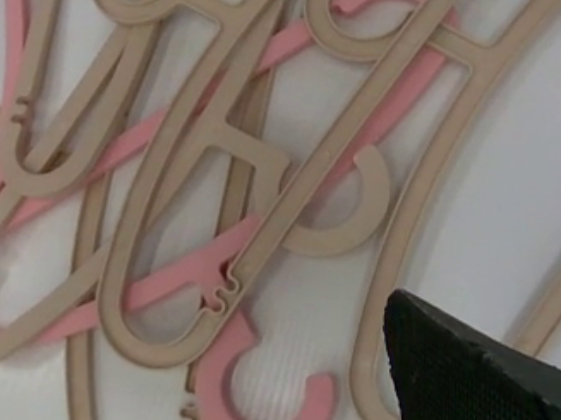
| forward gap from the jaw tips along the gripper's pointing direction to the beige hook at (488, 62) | 0.23 m |
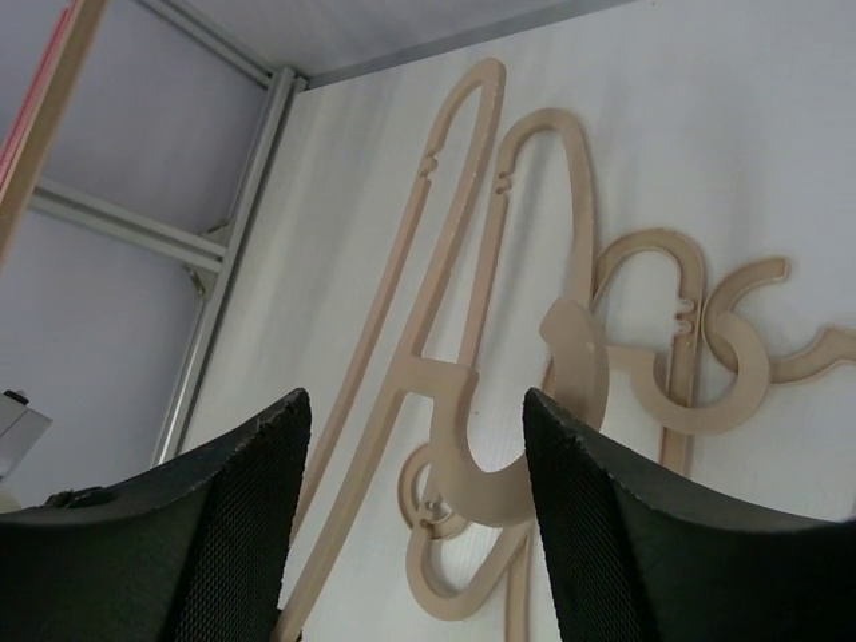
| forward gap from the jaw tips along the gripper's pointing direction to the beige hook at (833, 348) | 0.10 m |
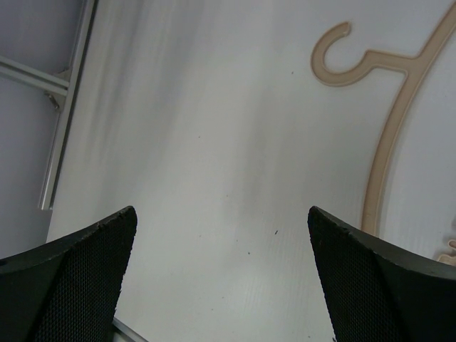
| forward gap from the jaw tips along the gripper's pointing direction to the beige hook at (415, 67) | 0.19 m |
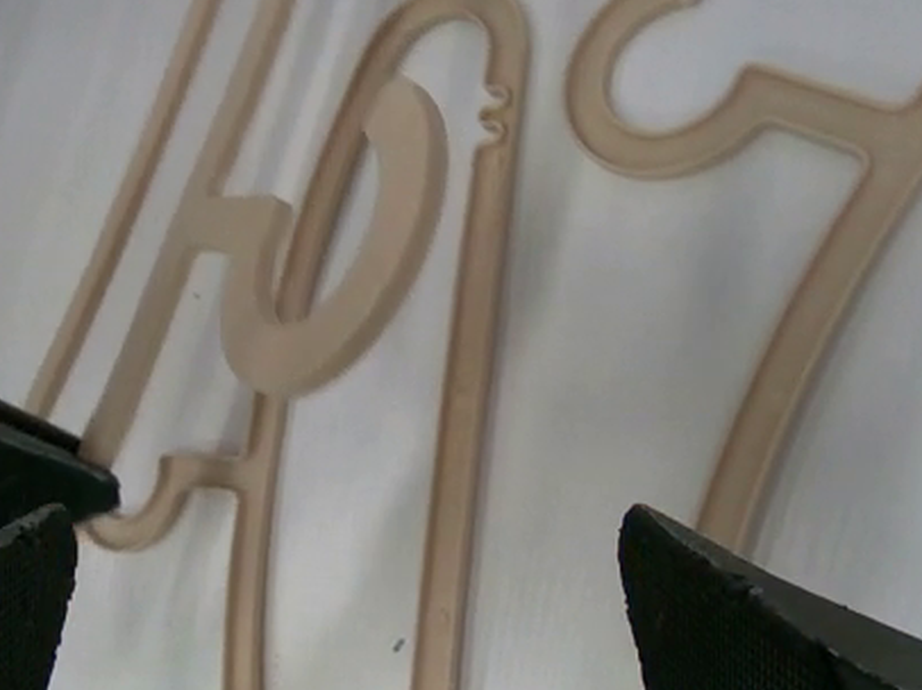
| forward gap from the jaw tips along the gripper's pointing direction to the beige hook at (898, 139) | 0.15 m |
